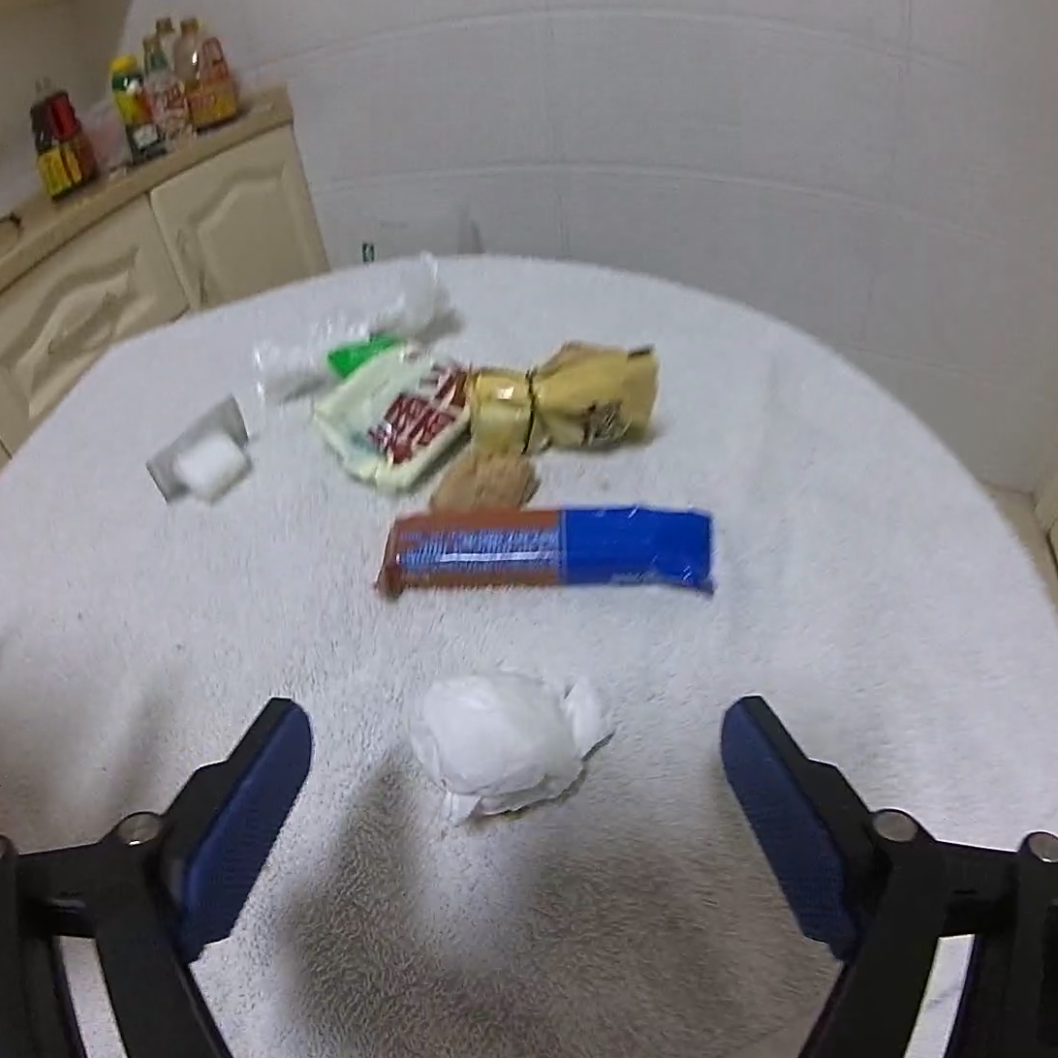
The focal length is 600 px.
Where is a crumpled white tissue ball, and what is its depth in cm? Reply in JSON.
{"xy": [502, 744], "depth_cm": 13.3}
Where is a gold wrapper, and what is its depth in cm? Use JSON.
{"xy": [575, 400], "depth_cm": 20.3}
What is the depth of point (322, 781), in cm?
14.8
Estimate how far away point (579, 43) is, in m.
0.709
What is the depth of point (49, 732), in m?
0.161
